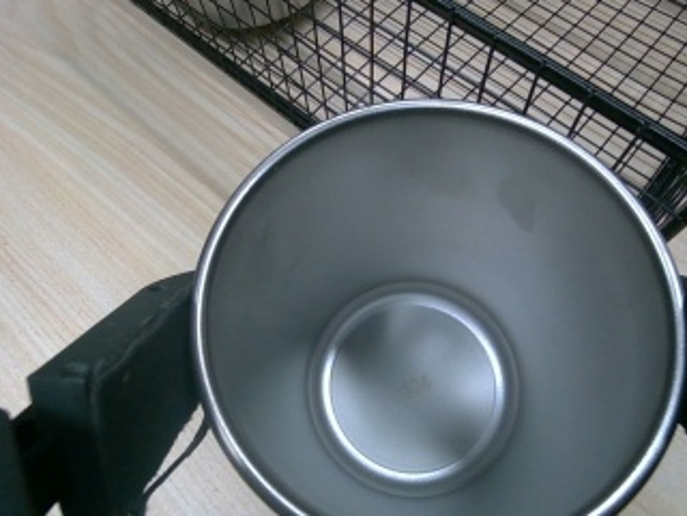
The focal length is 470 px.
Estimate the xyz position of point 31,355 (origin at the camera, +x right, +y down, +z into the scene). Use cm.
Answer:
(-12.1, 3.8, 19.2)

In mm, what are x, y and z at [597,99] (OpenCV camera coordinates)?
(57, -36, 100)

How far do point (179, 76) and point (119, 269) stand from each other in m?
0.110

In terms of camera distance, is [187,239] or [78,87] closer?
[187,239]

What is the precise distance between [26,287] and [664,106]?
0.991 ft

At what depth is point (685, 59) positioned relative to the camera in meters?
0.227

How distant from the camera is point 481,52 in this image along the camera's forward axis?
237 mm

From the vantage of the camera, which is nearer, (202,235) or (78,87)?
(202,235)

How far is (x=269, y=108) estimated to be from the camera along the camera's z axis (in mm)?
237

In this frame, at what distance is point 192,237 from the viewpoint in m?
0.209

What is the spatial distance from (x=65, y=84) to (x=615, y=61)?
286 mm

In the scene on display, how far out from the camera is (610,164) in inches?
8.06

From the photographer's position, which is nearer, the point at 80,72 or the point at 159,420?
the point at 159,420

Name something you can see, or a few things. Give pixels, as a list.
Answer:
- steel cup [436, 312]

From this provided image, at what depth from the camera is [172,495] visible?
16.6 cm

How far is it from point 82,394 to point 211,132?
0.638 feet

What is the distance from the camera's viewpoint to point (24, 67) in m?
0.262

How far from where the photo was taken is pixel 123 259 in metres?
0.207
